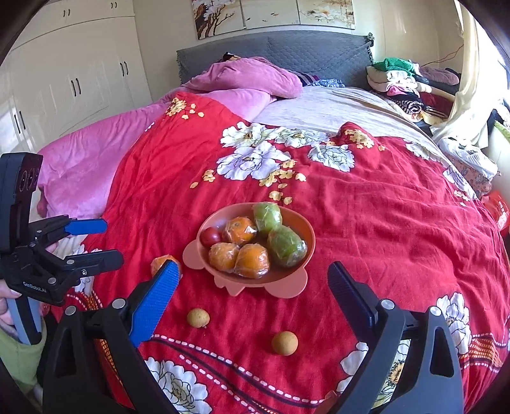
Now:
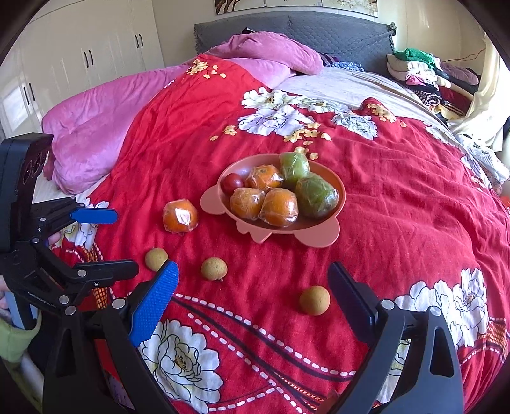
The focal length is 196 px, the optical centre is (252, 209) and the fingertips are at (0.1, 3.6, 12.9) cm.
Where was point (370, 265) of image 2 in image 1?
[336, 311]
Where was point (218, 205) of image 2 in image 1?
[198, 260]
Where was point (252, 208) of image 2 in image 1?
[227, 263]
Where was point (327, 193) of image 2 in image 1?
[294, 247]
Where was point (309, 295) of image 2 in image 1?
[279, 339]
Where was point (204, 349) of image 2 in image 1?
[195, 383]
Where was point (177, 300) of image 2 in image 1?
[169, 344]
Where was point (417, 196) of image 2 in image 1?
[391, 231]
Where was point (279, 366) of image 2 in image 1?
[256, 396]
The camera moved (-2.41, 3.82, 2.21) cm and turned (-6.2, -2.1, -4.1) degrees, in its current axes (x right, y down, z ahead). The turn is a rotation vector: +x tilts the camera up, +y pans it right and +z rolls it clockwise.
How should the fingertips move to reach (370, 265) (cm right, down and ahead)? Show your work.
Same point in image 1: (336, 311)
Lens distortion: too large to triangulate
Depth: about 15.2 cm
Right of the camera: about 10.9 cm
Down from the camera: about 5.2 cm
Offset = (right, down, depth) - fingertips = (10.9, 5.2, 15.2) - (0.1, 3.6, 12.9) = (10.8, 1.6, 2.3) cm
Between the fingers? no
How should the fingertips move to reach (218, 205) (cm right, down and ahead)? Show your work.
Same point in image 1: (198, 260)
Lens distortion: too large to triangulate
Depth: about 21.8 cm
Right of the camera = (x - centre x) * depth / focal length = (218 - 252) * 21.8 / 196 = -3.8 cm
Down from the camera = (y - centre y) * depth / focal length = (205 - 209) * 21.8 / 196 = -0.4 cm
Offset = (right, down, depth) - fingertips = (-3.8, -0.4, 21.8) - (0.1, 3.6, 12.9) = (-3.9, -4.0, 8.9) cm
Between the fingers? no
